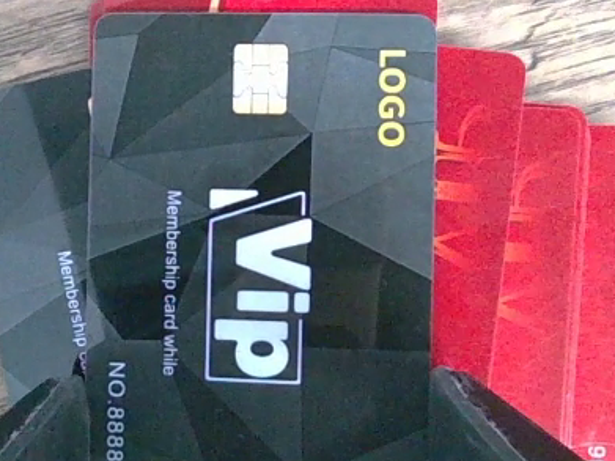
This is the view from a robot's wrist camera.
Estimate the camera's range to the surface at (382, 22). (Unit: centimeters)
around 9.2 cm
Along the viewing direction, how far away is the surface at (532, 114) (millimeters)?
around 101 mm
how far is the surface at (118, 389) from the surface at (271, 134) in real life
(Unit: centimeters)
around 4.4 cm
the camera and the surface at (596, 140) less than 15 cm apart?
yes
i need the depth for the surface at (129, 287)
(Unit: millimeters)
around 90 mm
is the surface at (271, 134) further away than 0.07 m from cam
yes
